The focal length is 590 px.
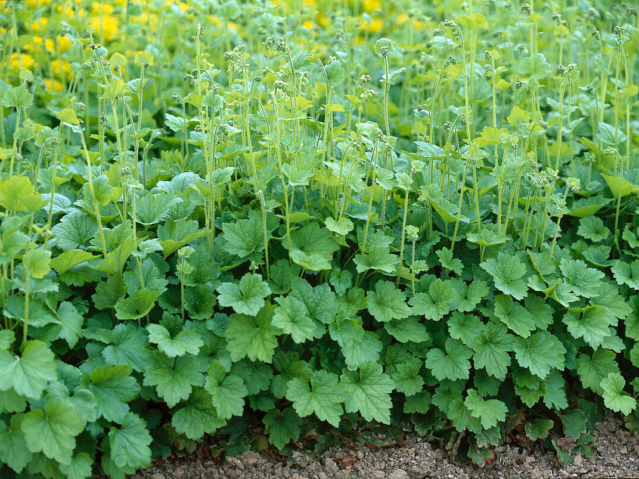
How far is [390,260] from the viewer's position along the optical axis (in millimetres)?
2239

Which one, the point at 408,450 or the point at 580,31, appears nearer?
the point at 408,450

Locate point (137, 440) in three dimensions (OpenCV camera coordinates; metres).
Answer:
(-0.59, 0.65, 1.89)

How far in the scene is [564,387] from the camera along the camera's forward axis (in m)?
2.58

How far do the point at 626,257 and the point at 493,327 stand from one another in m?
0.90

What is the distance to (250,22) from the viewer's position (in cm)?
415

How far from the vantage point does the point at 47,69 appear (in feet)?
14.1

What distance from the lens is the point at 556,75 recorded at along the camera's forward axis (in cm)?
327

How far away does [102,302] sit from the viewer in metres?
2.14

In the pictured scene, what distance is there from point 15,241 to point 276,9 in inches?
112

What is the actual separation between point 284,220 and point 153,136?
695 mm

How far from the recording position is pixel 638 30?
11.0 feet

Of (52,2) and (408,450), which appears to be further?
(52,2)

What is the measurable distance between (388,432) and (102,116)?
1.78m

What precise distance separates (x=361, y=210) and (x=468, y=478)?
1109 millimetres

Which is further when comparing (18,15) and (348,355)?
(18,15)

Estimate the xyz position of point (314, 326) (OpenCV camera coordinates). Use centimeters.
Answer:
(-2, 31, 206)

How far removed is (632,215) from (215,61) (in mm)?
2898

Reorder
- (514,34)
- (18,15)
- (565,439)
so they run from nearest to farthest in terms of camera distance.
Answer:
(565,439) < (18,15) < (514,34)

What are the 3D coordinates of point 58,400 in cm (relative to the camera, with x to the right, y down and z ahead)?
(-78, 48, 176)

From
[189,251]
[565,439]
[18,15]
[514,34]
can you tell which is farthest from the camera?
[514,34]

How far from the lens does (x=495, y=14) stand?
16.3 ft

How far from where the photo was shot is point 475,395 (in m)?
2.27
